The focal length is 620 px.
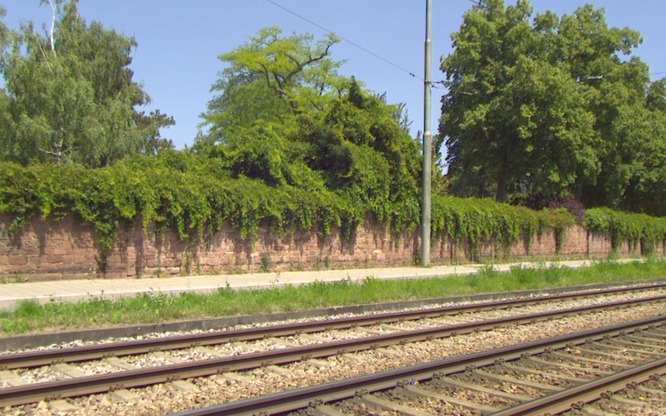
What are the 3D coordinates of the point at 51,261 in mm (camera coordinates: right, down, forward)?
(-6317, 1162, 13372)

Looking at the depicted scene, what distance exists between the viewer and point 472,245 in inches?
1079

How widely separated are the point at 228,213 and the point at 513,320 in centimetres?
841

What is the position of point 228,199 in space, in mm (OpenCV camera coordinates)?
(-2862, -209, 16838)

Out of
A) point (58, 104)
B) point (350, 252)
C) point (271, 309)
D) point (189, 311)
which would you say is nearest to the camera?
point (189, 311)

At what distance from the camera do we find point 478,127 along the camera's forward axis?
129ft

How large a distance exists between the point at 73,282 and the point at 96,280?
0.66m

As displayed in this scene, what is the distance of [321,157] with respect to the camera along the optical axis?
21432 mm

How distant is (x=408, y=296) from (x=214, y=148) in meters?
8.50

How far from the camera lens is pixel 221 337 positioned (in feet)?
28.2

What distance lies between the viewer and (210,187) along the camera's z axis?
650 inches

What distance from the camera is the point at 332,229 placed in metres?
20.4

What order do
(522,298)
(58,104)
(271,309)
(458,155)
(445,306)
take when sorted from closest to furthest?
1. (271,309)
2. (445,306)
3. (522,298)
4. (58,104)
5. (458,155)

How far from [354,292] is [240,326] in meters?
3.26

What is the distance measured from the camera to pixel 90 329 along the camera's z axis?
804 cm

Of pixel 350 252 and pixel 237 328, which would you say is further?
pixel 350 252

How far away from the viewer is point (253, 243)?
1775cm

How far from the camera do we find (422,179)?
79.9ft

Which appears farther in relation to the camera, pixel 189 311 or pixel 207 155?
pixel 207 155

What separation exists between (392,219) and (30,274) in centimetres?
1319

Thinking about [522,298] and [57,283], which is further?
[522,298]

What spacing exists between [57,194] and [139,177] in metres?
2.20

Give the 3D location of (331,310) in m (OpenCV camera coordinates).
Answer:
(-0.05, 1.80, 11.33)
